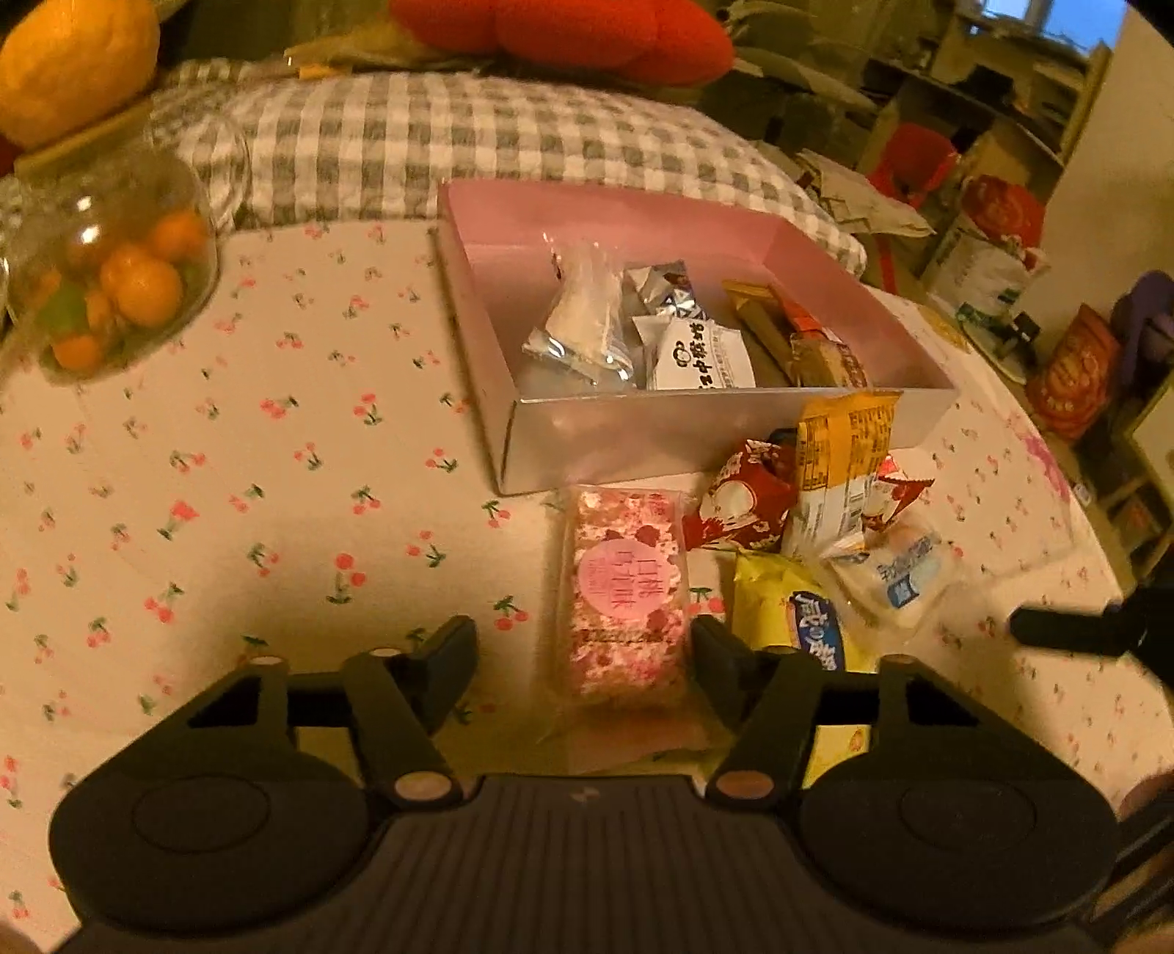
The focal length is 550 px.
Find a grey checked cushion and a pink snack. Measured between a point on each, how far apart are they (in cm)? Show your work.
Grey checked cushion: at (439, 139), depth ≈ 30.5 cm
Pink snack: at (624, 587), depth ≈ 16.0 cm
Difference across the image ≈ 29.2 cm
Depth difference = 30.5 - 16.0 = 14.5 cm
Straight-line distance = sqrt(difference across the image^2 + depth difference^2) = sqrt(29.2^2 + 14.5^2) = 32.6 cm
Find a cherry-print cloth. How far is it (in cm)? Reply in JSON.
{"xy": [243, 470], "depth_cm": 18.7}
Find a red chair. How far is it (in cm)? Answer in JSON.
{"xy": [910, 158], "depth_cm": 107.2}
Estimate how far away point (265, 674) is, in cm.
8.7
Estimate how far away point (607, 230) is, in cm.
33.1
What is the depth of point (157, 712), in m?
0.12
